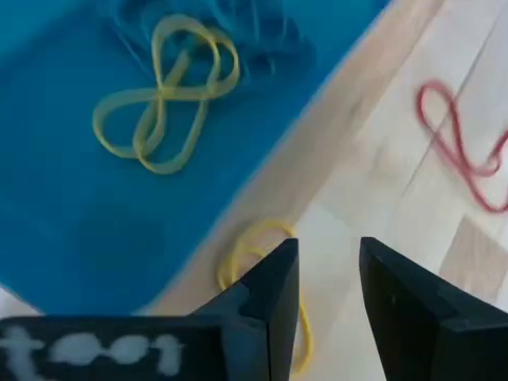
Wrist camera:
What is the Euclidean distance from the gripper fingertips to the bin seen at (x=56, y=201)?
4.6 in
